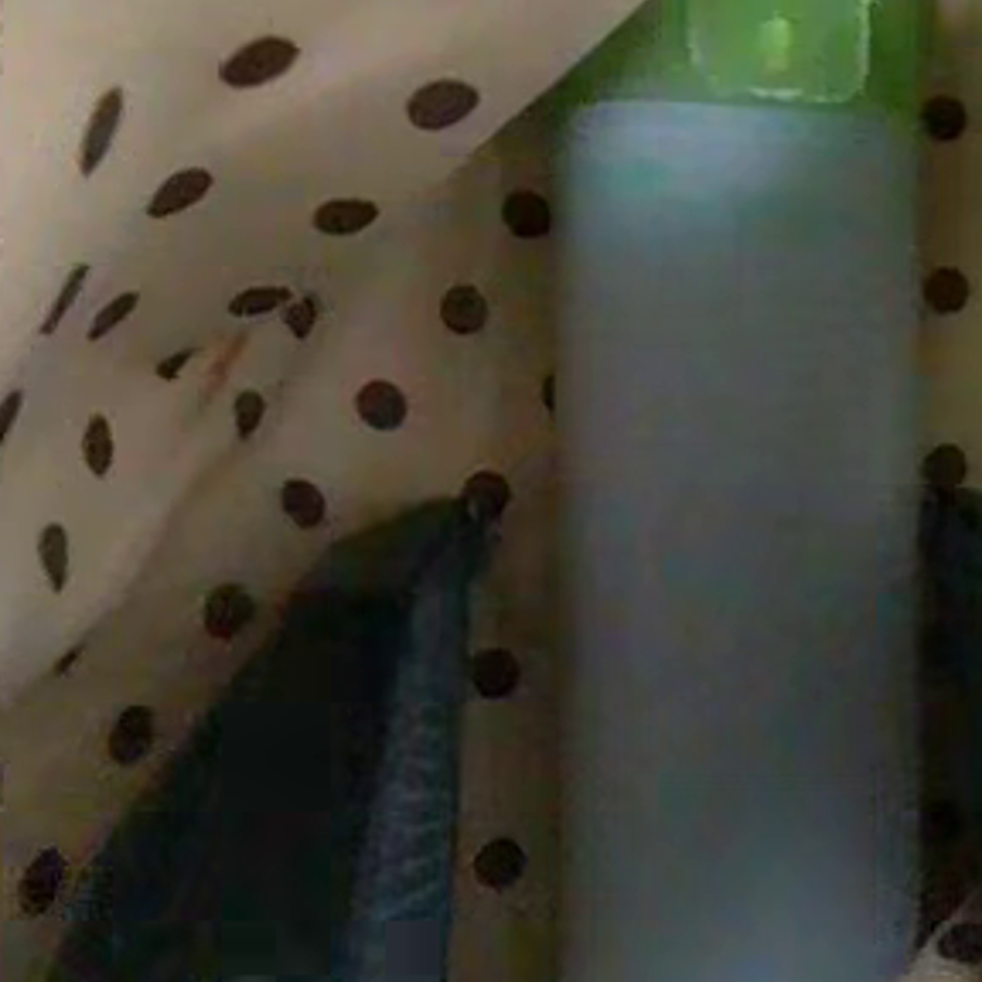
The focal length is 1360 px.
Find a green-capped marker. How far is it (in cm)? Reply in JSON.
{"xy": [748, 499], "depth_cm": 8.8}
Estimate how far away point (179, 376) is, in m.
0.095
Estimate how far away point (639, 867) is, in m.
0.089
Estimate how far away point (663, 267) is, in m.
0.086
